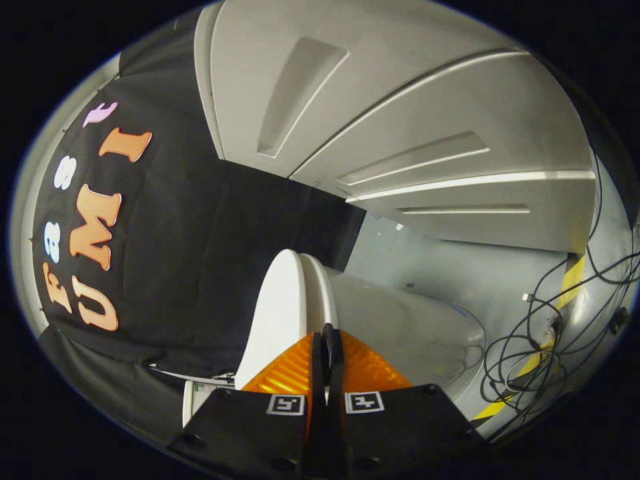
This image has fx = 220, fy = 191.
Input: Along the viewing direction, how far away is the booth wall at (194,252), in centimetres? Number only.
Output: 88.4
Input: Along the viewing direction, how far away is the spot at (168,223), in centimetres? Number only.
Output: 81.1
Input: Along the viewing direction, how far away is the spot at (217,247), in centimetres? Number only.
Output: 92.5
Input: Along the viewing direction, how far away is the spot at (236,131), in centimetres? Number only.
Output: 23.5
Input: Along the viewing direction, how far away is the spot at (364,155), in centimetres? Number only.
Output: 21.7
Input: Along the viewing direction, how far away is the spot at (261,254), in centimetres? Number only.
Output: 101.0
